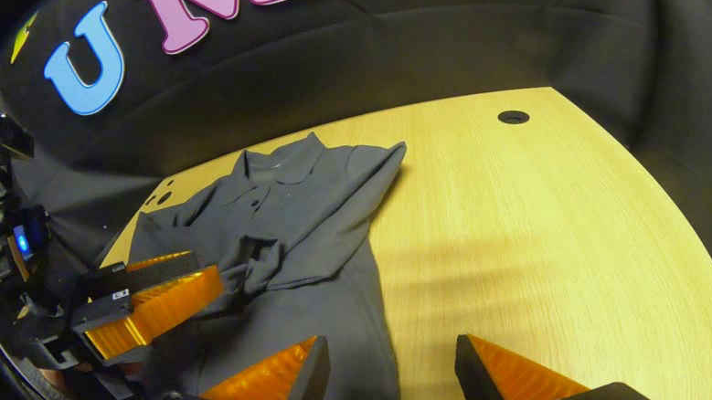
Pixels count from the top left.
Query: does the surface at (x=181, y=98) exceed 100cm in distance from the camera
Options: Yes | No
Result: No
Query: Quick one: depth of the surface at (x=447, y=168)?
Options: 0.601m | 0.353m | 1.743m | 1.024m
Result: 0.353m
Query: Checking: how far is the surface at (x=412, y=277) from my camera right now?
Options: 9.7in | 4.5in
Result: 9.7in
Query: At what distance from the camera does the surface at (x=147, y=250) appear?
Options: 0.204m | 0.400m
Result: 0.400m
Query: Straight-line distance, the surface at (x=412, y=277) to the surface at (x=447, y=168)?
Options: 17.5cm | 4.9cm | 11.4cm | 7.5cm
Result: 17.5cm
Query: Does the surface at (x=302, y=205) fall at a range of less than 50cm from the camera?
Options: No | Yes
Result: Yes
